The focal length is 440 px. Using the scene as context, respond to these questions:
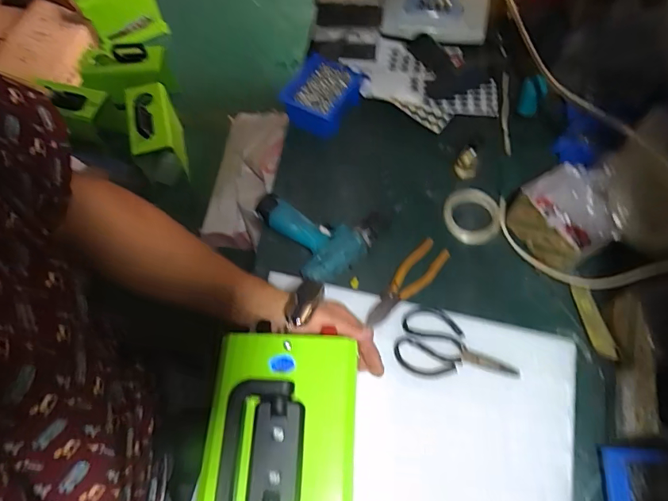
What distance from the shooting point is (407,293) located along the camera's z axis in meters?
0.73

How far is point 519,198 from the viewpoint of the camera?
72.5cm

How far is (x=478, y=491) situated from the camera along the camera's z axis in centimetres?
61.4

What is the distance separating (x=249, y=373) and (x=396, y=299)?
1.191 feet

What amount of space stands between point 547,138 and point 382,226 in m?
0.36

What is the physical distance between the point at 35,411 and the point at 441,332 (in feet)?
1.88

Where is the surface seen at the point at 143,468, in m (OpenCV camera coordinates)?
(-0.169, 0.194, 0.394)

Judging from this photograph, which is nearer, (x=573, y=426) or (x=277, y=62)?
(x=573, y=426)

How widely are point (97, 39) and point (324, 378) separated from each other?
6.198ft

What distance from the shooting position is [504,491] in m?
0.61

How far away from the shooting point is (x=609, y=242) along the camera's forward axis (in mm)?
678

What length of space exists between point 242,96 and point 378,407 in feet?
5.88

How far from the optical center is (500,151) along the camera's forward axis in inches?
34.34

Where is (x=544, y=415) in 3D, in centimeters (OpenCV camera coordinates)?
(31.2, 24.5, 65.7)

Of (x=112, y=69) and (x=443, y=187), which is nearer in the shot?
(x=443, y=187)

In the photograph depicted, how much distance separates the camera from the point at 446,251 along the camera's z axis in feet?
2.55

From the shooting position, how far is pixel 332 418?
409 mm

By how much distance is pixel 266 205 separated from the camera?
0.78 metres

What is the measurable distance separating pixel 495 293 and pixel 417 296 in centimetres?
13.0

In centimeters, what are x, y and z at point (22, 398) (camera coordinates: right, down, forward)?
(-16.4, 7.8, 23.3)

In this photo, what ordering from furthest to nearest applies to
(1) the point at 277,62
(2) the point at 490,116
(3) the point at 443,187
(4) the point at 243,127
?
(1) the point at 277,62 > (4) the point at 243,127 > (2) the point at 490,116 > (3) the point at 443,187

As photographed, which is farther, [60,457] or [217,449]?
[217,449]

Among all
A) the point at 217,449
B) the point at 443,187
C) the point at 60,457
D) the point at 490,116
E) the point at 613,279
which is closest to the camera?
the point at 60,457
